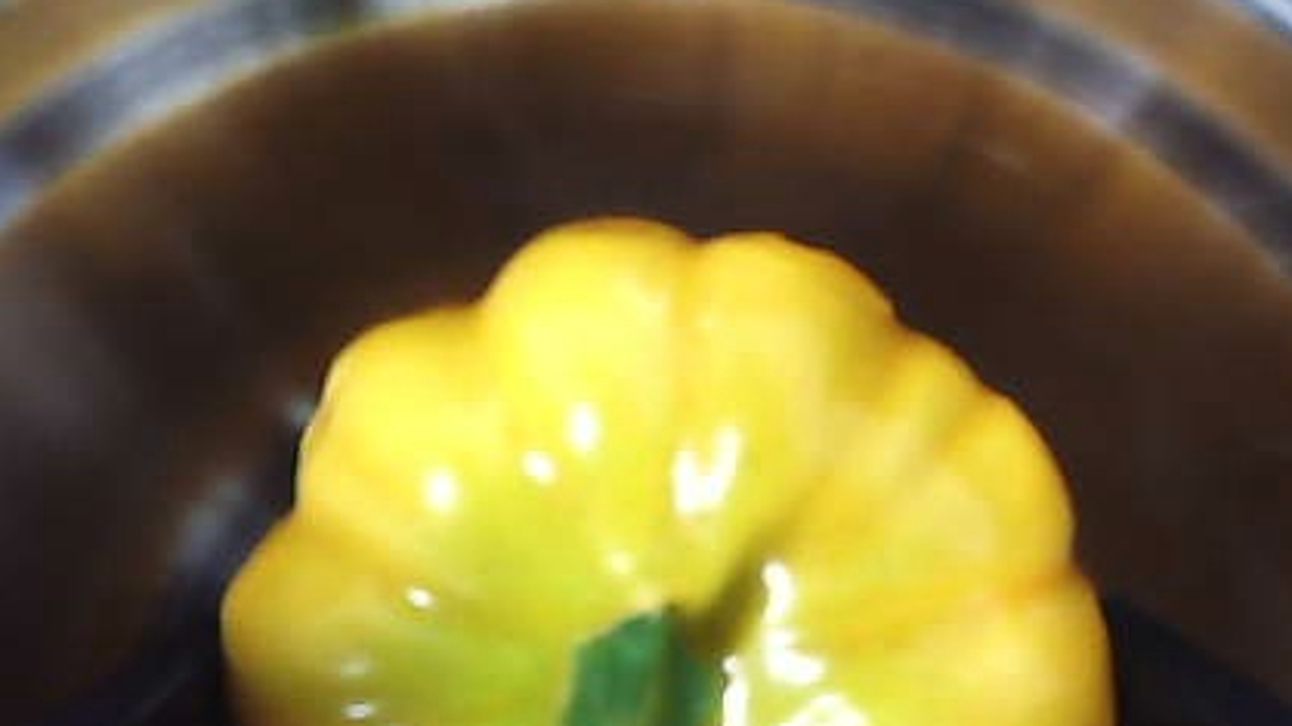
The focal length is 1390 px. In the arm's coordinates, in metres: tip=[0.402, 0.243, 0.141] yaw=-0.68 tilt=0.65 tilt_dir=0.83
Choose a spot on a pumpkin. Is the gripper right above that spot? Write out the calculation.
Pumpkin: pixel (666, 634)
Where the gripper would land: (672, 657)
Error right in the image ≈ -0.002 m
Error up in the image ≈ 0.000 m
Image right, in the arm's axes = (cos(yaw), sin(yaw)) = (cos(-0.68), sin(-0.68)) = (0.778, -0.629)
Image up, in the arm's axes = (-sin(yaw), cos(yaw)) = (0.629, 0.778)
Move = error right · image right + error up · image up = -0.002 · (0.778, -0.629) + 0.000 · (0.629, 0.778) = (-0.002, 0.001) m
New position = tip + move = (0.402, 0.243) + (-0.002, 0.001) = (0.400, 0.244) m
Distance to move = √((-0.002)² + 0.001²) = 0.002 m
Lined up (within 0.02 m)? 0.002 < 0.02, so yes
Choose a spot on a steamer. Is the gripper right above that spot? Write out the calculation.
Steamer: pixel (17, 332)
Where the gripper would land: (672, 657)
Error right in the image ≈ -0.054 m
Error up in the image ≈ 0.023 m
Image right, in the arm's axes = (cos(yaw), sin(yaw)) = (cos(-0.68), sin(-0.68)) = (0.778, -0.629)
Image up, in the arm's axes = (-sin(yaw), cos(yaw)) = (0.629, 0.778)
Move = error right · image right + error up · image up = -0.054 · (0.778, -0.629) + 0.023 · (0.629, 0.778) = (-0.028, 0.052) m
New position = tip + move = (0.402, 0.243) + (-0.028, 0.052) = (0.374, 0.295) m
Distance to move = √((-0.028)² + 0.052²) = 0.059 m
Lined up (within 0.02 m)? 0.059 ≥ 0.02, so no
